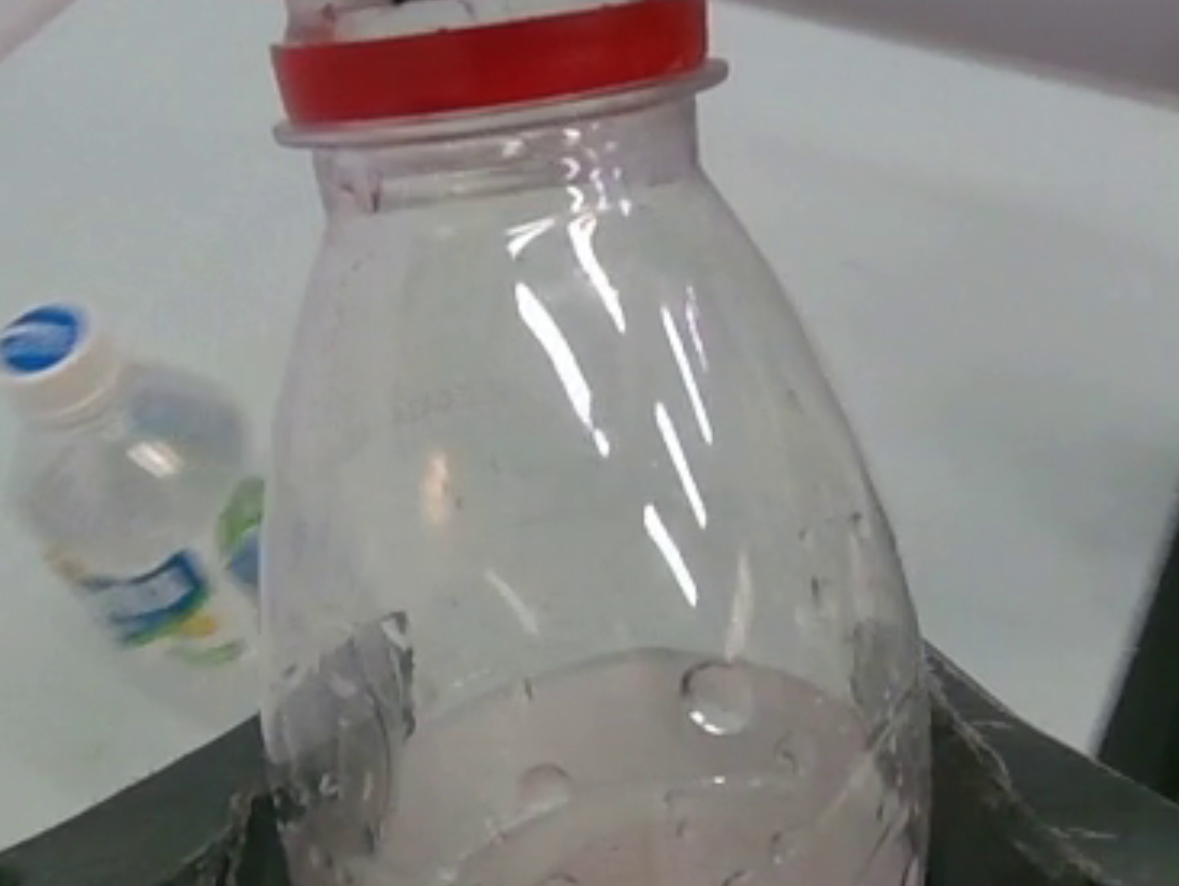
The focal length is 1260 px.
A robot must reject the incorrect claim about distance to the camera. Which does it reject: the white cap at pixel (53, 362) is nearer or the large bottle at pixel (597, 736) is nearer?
the white cap is nearer

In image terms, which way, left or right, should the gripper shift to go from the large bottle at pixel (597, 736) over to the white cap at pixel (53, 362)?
left

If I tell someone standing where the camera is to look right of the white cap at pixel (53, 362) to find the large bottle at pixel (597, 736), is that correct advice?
yes

